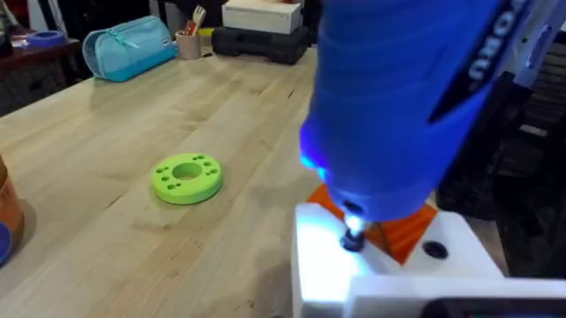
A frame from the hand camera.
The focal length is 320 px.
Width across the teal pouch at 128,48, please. 11.3 centimeters
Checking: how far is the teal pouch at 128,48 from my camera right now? 68.9 centimeters
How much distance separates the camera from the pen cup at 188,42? 80.2 centimeters
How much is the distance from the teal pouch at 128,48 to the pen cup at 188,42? 15.7 centimeters
